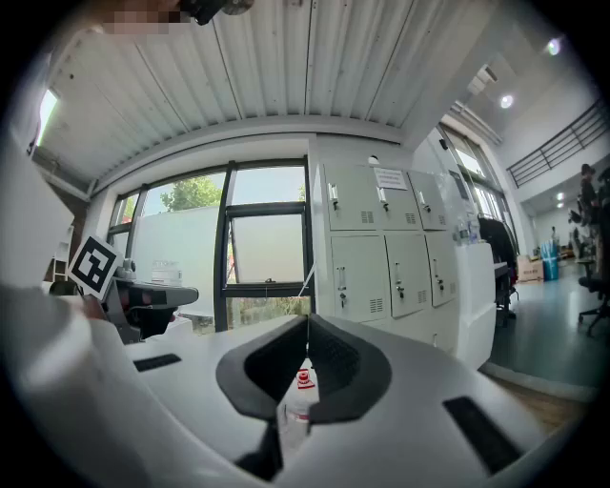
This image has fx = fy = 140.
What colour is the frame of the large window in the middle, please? The window frame is black.
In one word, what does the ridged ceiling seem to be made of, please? Metal
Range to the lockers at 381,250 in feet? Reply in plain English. 2.2 feet from the camera.
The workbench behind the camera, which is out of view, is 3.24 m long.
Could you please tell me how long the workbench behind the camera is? The workbench behind the camera is 3.24 m long.
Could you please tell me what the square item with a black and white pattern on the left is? A printed fiducial marker
